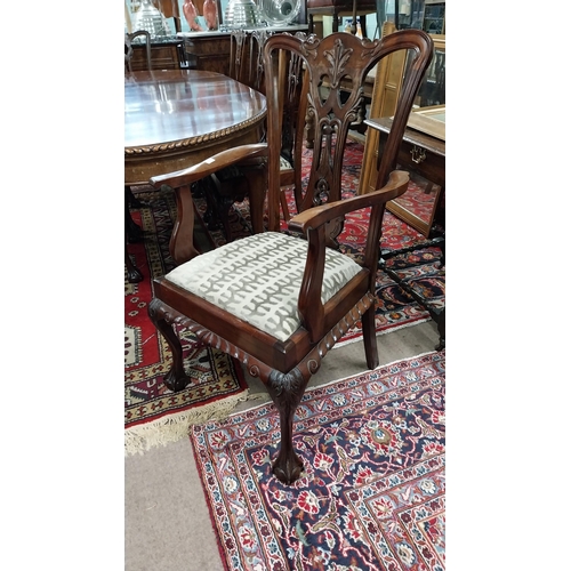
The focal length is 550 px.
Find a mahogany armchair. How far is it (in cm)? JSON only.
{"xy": [292, 270], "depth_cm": 143.6}
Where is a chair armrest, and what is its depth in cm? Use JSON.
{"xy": [318, 246], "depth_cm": 122.0}
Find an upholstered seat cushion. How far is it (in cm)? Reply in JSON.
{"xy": [262, 280], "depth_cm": 139.7}
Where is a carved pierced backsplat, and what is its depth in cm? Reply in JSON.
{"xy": [334, 113], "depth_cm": 153.3}
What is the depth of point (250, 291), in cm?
136.6
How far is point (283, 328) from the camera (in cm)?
129.0
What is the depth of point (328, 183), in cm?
158.8
